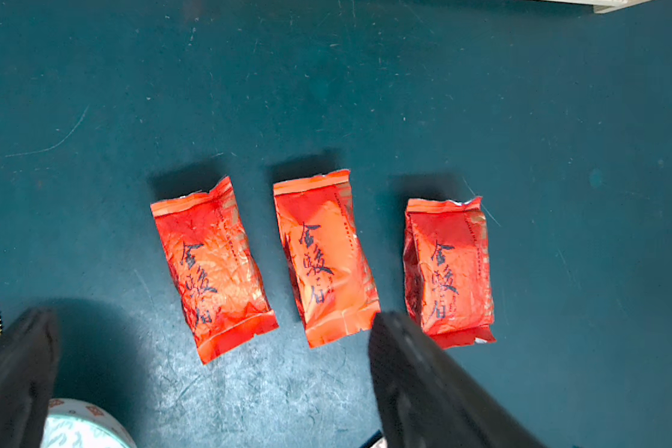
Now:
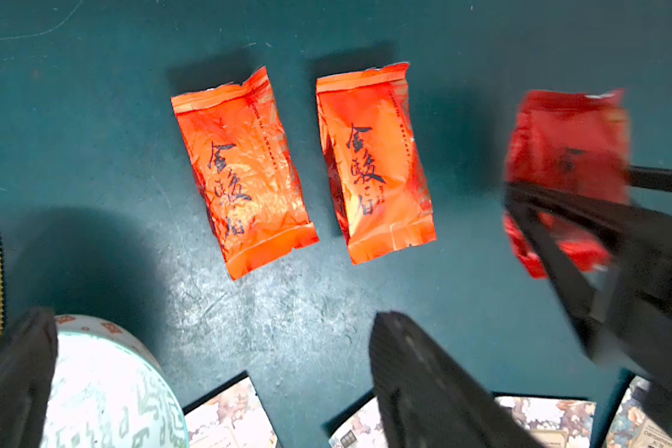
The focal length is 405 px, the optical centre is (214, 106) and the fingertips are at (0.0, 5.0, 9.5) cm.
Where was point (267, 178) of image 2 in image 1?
[230, 273]
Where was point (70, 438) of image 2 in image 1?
out of view
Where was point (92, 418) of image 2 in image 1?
out of view
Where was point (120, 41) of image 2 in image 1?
[110, 155]
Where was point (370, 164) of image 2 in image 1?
[320, 258]
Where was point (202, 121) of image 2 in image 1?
[176, 223]
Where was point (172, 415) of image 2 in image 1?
out of view
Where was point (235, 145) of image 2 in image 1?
[203, 244]
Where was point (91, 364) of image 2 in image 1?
[75, 445]
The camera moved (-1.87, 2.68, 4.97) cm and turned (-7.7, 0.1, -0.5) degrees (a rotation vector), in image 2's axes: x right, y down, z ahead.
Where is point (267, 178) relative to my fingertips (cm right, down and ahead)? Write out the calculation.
Same point in image 1: (230, 273)
Lens distortion: small
With the camera's turn undone = (230, 273) rotated by (7.7, -0.1, 0.5) degrees = (227, 212)
Parallax in x = 227 - 267 = -40 px
Pixels from centre = 227 - 214 = 13 px
Depth = (focal length * move right - pixels from centre * move ahead) / parallax = (405 * (-1.87) - 13 * 4.97) / (-40) = (-757.35 - 64.61) / (-40) = -821.96 / (-40) = 20.5 cm
Right of the camera ≈ 2.7 cm
Down from the camera ≈ 3.4 cm
Offset = (right, down, depth) - fingertips = (2.7, 3.4, 20.5) - (0.0, 5.0, 9.5) = (2.7, -1.6, 11.0) cm
Would closing now pinch that exact spot? no
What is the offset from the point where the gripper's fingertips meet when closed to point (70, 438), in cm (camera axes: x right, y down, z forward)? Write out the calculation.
Same point in image 1: out of view, so can't triangulate
Depth ≈ 22.0 cm
Right of the camera ≈ -7.9 cm
Down from the camera ≈ 16.9 cm
Offset = (right, down, depth) - fingertips = (-7.9, 16.9, 22.0) - (0.0, 5.0, 9.5) = (-7.9, 11.9, 12.5) cm
Would closing now pinch that exact spot? no
